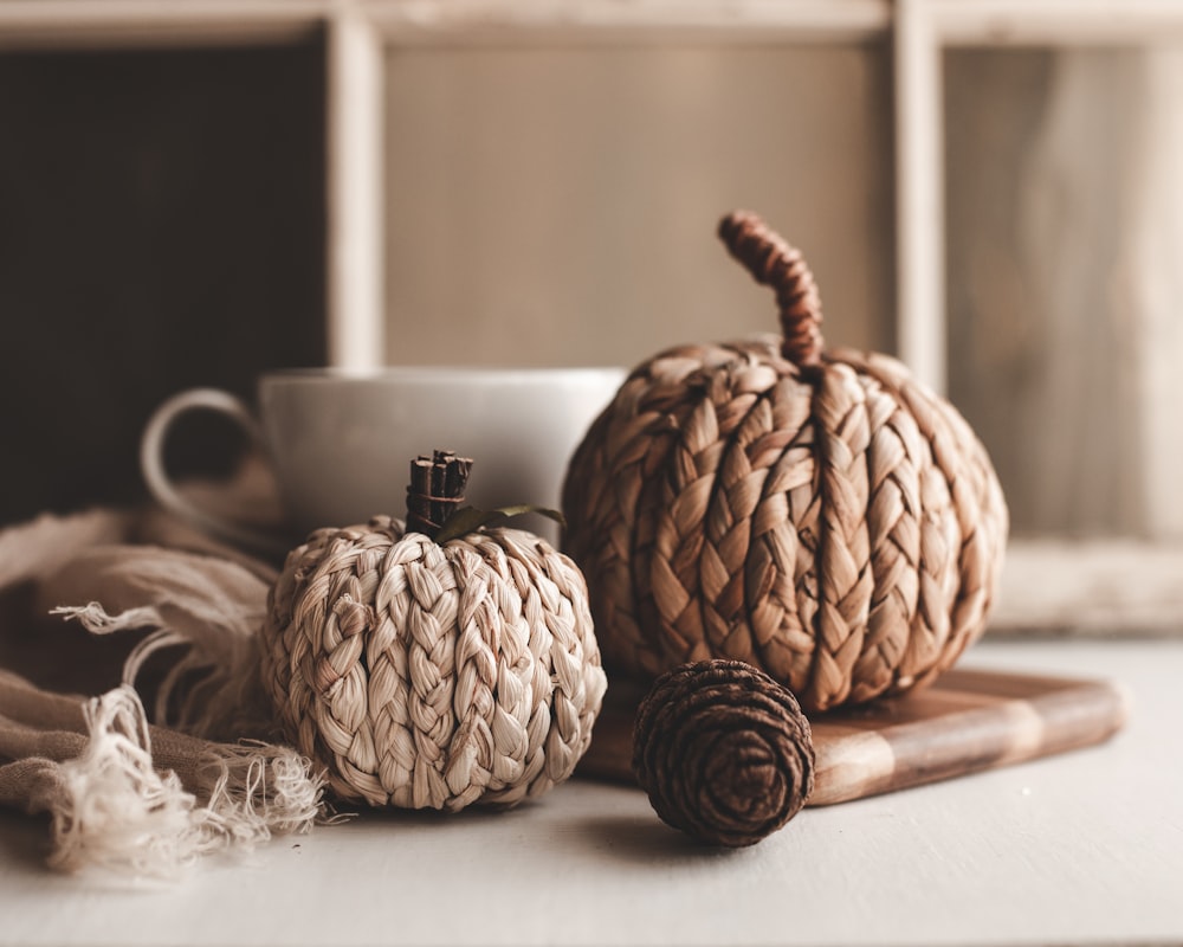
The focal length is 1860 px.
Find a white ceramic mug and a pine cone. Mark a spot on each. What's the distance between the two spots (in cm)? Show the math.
White ceramic mug: pixel (388, 431), depth ≈ 64.3 cm
Pine cone: pixel (723, 752), depth ≈ 48.8 cm
Gap in the image plane ≈ 13.6 cm
Depth gap = 64.3 - 48.8 = 15.5 cm
Distance = √(gap in the image plane² + depth gap²) = √(13.6² + 15.5²) = 20.6 cm
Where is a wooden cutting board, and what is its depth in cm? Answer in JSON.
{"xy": [913, 730], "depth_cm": 56.2}
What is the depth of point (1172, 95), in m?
0.810
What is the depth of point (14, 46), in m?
0.831
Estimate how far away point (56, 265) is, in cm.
84.1
